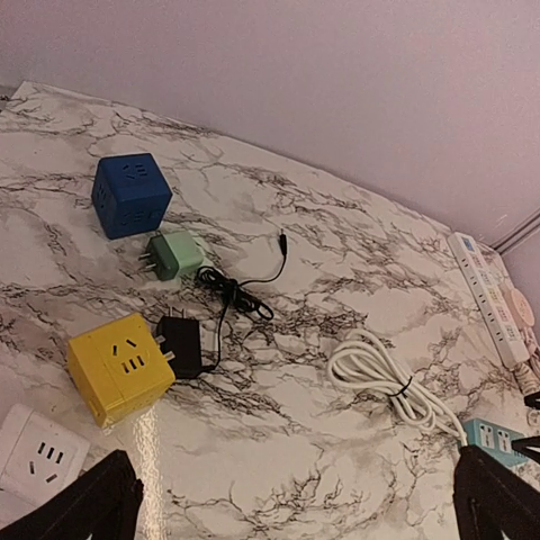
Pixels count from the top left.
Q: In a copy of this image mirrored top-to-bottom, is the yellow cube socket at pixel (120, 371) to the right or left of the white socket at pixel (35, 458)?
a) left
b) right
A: b) right
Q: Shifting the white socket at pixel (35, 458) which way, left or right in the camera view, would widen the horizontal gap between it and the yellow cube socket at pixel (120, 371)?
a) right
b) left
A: b) left
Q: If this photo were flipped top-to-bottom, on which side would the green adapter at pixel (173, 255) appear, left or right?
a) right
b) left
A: b) left
